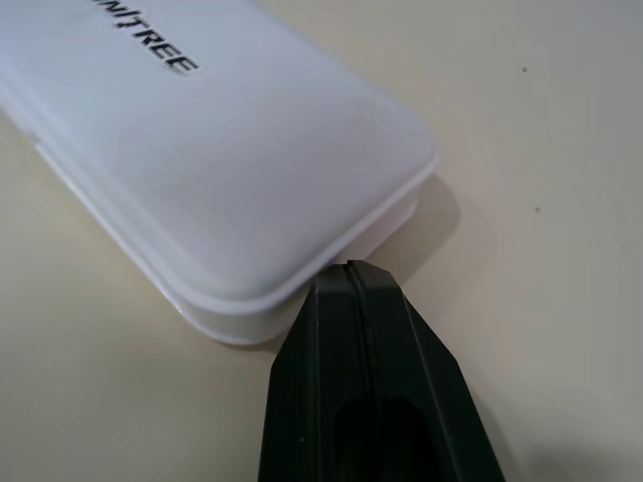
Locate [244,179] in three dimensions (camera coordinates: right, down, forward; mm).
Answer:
(-16, -14, 90)

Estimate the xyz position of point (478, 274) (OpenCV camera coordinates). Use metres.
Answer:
(0.050, 0.011, 0.119)

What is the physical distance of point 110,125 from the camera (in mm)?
97

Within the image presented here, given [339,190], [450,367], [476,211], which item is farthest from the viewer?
[476,211]

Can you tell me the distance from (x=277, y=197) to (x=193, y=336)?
44 millimetres

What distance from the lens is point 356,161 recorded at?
96mm

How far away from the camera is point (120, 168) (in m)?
0.09

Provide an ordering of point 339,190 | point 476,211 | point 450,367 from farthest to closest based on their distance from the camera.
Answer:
1. point 476,211
2. point 339,190
3. point 450,367

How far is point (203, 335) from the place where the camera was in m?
0.10

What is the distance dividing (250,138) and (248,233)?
2.8 cm

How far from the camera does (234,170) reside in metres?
0.09

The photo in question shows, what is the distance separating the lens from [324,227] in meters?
0.09

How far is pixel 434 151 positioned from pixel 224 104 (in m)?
0.06

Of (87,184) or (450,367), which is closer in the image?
(450,367)

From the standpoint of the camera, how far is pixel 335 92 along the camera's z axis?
10.9cm

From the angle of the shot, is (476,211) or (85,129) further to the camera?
(476,211)

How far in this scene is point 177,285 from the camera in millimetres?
80

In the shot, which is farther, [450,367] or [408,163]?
[408,163]

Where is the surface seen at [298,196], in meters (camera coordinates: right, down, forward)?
(-0.004, -0.010, 0.088)

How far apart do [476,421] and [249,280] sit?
46mm

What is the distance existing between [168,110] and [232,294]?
5.4cm

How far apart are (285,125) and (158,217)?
1.56 inches

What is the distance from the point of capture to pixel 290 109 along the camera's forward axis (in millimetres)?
103
